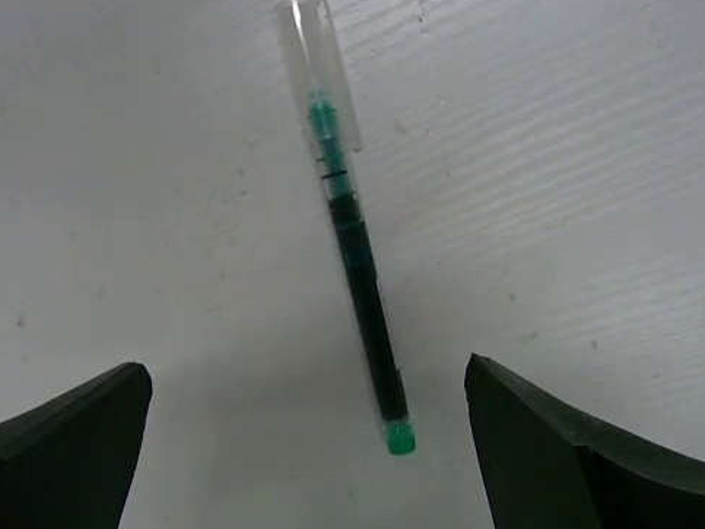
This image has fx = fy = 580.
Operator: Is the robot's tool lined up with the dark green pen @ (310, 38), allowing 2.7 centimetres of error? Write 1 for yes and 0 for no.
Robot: 0
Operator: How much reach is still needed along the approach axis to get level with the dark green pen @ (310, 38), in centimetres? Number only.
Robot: 8.9
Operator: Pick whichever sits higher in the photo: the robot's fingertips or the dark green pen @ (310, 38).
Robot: the dark green pen @ (310, 38)
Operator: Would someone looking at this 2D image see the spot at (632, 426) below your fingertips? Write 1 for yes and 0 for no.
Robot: 1
